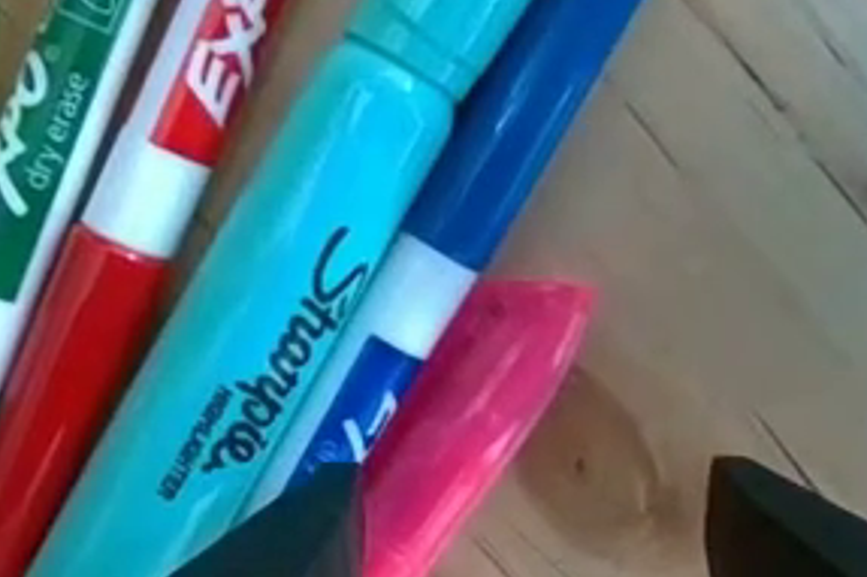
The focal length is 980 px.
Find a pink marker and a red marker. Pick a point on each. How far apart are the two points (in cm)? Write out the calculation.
Pink marker: pixel (472, 451), depth ≈ 11.4 cm
Red marker: pixel (119, 300), depth ≈ 10.9 cm
Gap across the image ≈ 4.3 cm
Depth gap = 11.4 − 10.9 = 0.5 cm
Total distance = √(gap across the image² + depth gap²) = √(4.3² + 0.5²) = 4.3 cm
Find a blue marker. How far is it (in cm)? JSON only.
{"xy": [512, 134], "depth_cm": 10.6}
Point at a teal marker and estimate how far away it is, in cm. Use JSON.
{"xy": [300, 330], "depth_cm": 10.3}
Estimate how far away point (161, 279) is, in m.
0.112
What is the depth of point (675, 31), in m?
0.117
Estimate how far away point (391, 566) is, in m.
0.114
